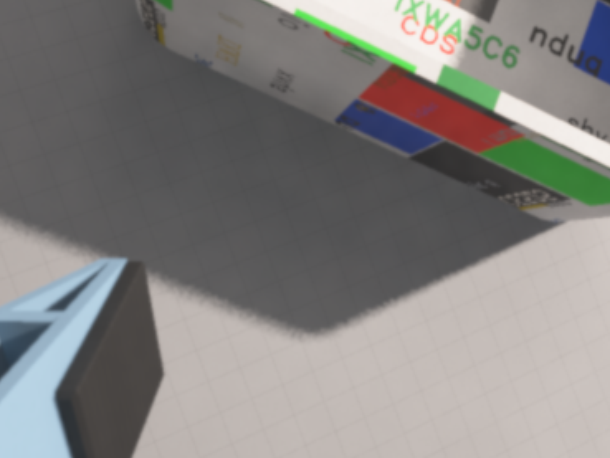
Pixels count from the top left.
How far into the scene is the point at x=116, y=0, counting from the camera? about 20.9 cm
Find the depth of the point at x=410, y=177. about 22.0 cm
Range to the point at x=597, y=353? about 22.7 cm
